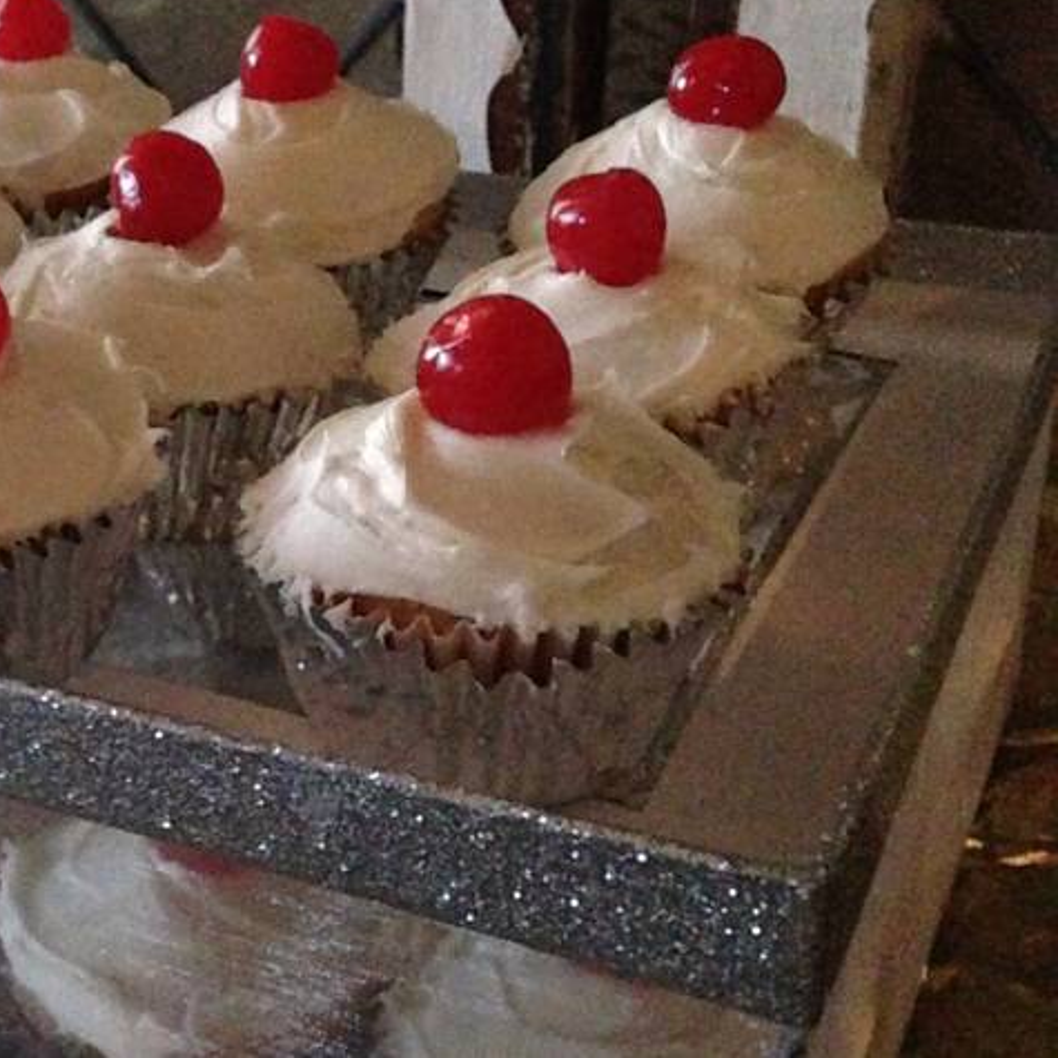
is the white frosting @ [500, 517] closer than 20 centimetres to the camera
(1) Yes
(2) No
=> (2) No
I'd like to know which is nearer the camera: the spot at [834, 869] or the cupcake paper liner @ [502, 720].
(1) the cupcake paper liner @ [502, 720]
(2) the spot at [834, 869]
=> (2) the spot at [834, 869]
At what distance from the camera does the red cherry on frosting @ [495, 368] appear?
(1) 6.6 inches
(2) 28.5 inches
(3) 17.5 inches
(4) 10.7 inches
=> (3) 17.5 inches
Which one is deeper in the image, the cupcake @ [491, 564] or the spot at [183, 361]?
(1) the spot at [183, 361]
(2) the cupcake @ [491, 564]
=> (1) the spot at [183, 361]
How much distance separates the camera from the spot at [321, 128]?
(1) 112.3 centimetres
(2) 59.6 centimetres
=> (2) 59.6 centimetres
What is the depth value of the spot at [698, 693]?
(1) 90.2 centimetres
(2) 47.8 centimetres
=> (2) 47.8 centimetres
